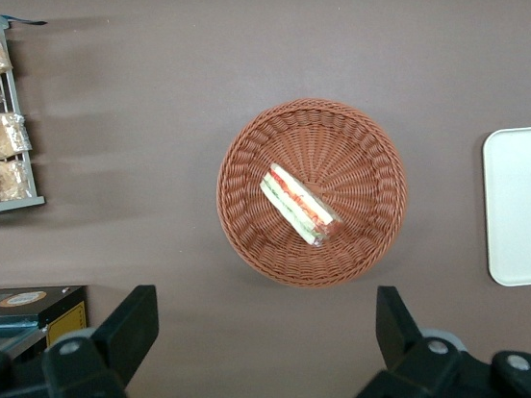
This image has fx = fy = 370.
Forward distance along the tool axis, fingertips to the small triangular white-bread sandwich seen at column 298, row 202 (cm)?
I'd say 37.1 centimeters.

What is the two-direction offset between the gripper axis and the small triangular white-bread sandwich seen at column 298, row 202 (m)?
Move 0.015 meters right and 0.053 meters down.

